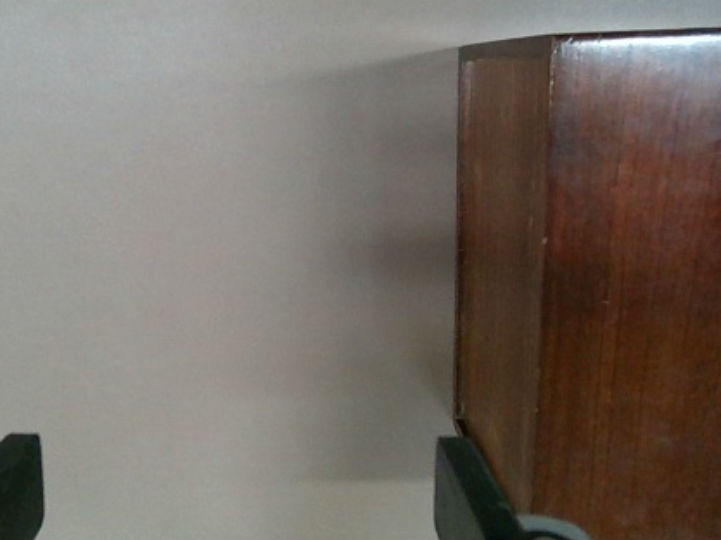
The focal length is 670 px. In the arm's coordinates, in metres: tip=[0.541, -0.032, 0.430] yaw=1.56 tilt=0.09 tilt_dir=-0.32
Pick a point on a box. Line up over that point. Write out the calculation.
Box: at (656, 300)
Where the gripper would land: (283, 200)
Error right in the image ≈ 0.222 m
Error up in the image ≈ -0.030 m
Image right, in the arm's axes = (cos(yaw), sin(yaw)) = (cos(1.56), sin(1.56)) = (0.011, 1.000)
Image up, in the arm's axes = (-sin(yaw), cos(yaw)) = (-1.000, 0.011)
Move = error right · image right + error up · image up = 0.222 · (0.011, 1.000) + (-0.030) · (-1.000, 0.011) = (0.032, 0.222) m
Target = tip + move = (0.541, -0.032) + (0.032, 0.222) = (0.573, 0.190) m
Length of the move = √(0.032² + 0.222²) = 0.224 m
Lined up before moving (within 0.02 m)? 0.224 ≥ 0.02, so no
